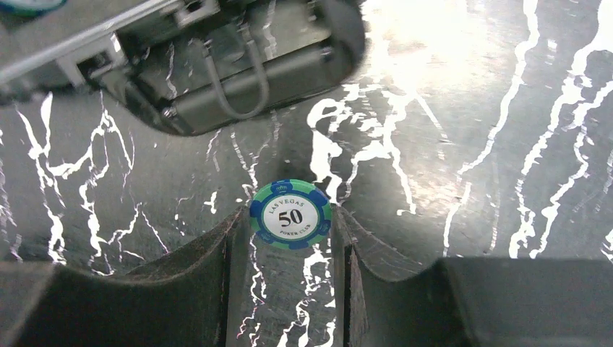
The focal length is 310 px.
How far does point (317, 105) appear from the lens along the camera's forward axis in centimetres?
18.9

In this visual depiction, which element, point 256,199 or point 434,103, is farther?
point 434,103

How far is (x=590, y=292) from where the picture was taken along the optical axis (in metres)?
0.032

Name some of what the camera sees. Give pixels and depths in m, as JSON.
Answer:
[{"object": "green-and-blue poker chip", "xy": [291, 214], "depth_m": 0.148}]

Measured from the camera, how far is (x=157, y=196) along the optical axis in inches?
8.76

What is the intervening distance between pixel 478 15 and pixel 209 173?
7.24 inches

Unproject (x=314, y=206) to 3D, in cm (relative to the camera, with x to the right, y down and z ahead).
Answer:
(0.4, 1.4, 14.6)

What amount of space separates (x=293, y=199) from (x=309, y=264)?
0.303ft

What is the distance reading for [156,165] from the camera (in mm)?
216

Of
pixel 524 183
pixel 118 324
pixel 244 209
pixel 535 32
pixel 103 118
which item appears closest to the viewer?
pixel 118 324

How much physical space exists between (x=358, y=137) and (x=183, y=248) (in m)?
0.127

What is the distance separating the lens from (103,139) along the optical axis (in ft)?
0.710

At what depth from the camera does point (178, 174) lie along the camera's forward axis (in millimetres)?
215

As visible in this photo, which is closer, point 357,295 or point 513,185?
point 357,295

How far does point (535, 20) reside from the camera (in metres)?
0.161

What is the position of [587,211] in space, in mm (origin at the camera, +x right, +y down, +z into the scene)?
(166, 21, 184)

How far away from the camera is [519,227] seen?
192mm

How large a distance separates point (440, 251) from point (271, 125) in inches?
5.36
